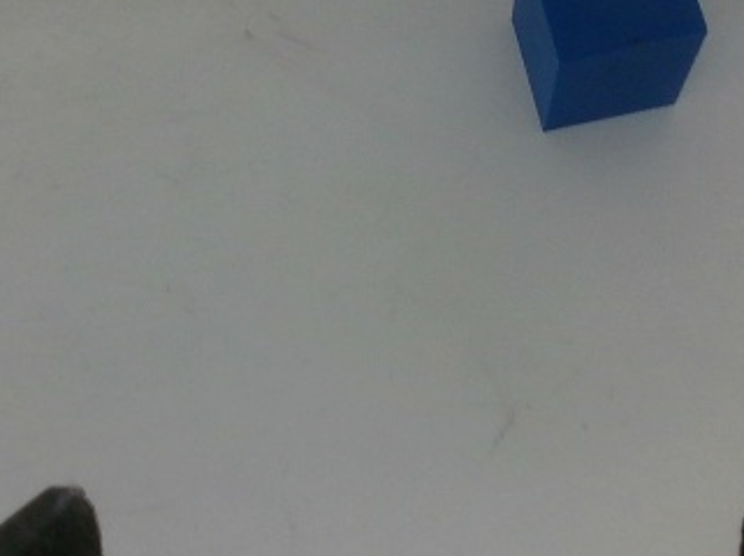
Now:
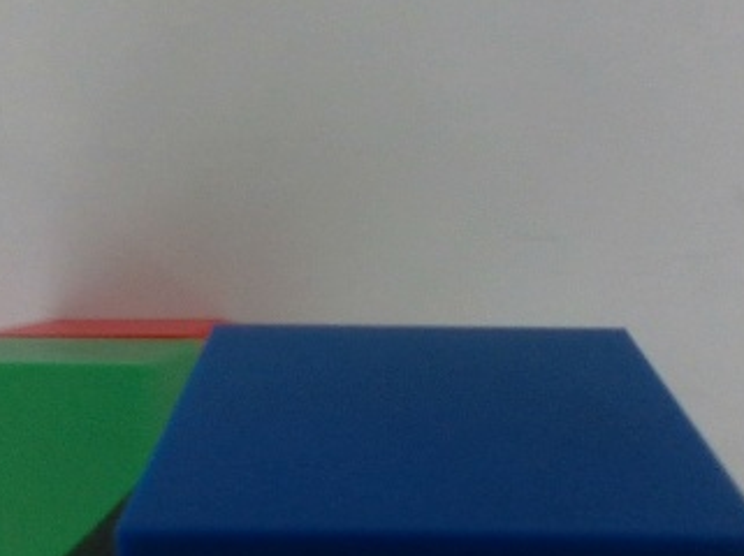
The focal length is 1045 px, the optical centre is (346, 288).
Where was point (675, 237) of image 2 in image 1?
out of view
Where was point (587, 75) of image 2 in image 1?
out of view
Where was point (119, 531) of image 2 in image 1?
on the gripper
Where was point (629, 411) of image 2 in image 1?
on the gripper
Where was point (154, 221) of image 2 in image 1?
out of view
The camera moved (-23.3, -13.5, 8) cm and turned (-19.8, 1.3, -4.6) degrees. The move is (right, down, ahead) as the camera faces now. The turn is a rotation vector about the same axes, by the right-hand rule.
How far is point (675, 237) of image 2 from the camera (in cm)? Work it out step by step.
Same point in image 1: out of view, so can't triangulate
Depth: about 28.1 cm
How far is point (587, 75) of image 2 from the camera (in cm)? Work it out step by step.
Same point in image 1: out of view, so can't triangulate
Depth: about 28.1 cm
